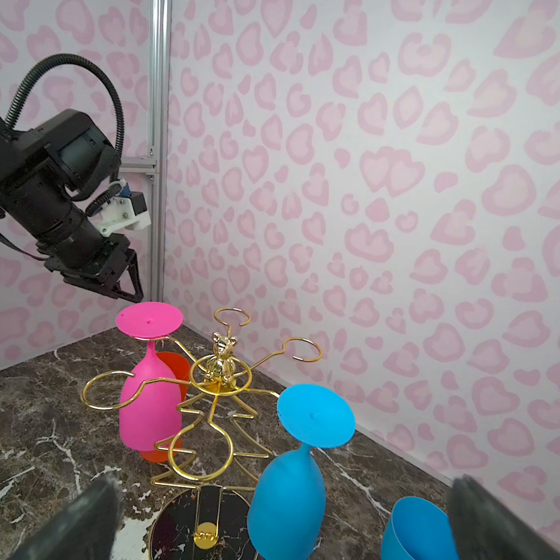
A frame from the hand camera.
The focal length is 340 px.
How far away is the blue goblet at column 286, row 516 from the hand's fingertips? I need it in centimeters.
=> 28.9 centimetres
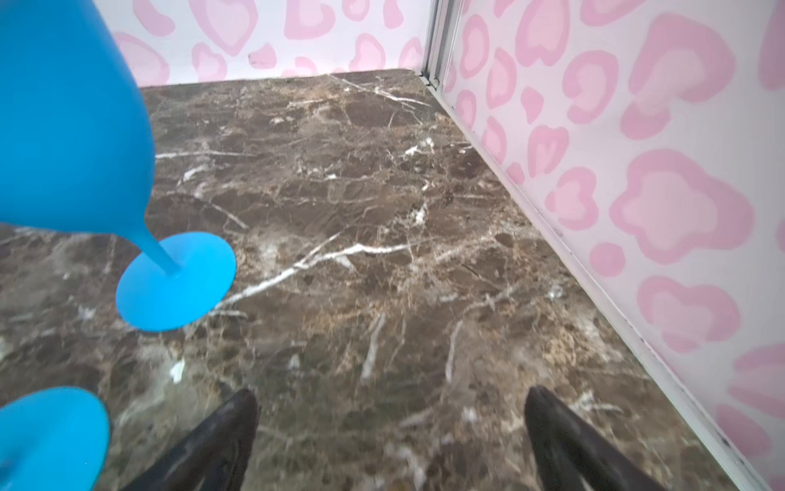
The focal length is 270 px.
How far away is the blue goblet at column 77, row 147 from the hand's fingertips? I need it in centimeters.
=> 13.5 centimetres
